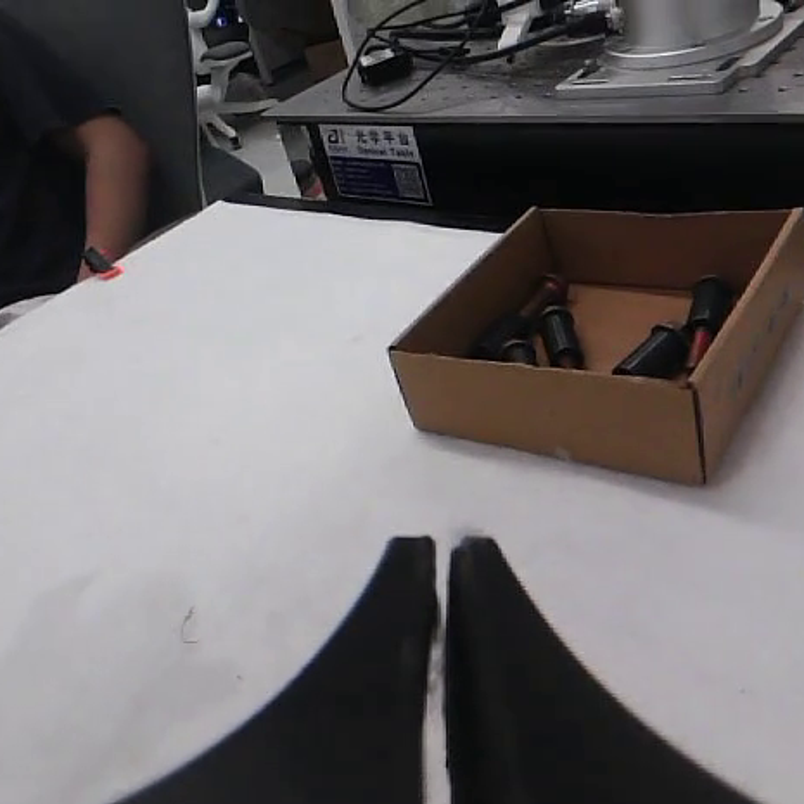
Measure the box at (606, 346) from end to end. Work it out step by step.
True size ≈ 18.3 cm
Edges: (391, 346), (782, 346)
Apparent size = 782 − 391 = 391 px
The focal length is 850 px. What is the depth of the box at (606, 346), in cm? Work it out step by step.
Distance = focal length × true size / apparent size = 850 × 18.3 / 391 = 39.8 cm
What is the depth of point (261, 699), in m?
0.313
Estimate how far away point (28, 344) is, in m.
0.638
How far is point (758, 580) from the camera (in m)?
0.303
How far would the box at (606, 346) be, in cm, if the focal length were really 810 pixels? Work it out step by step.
Distance = focal length × true size / apparent size = 810 × 18.3 / 391 = 37.9 cm
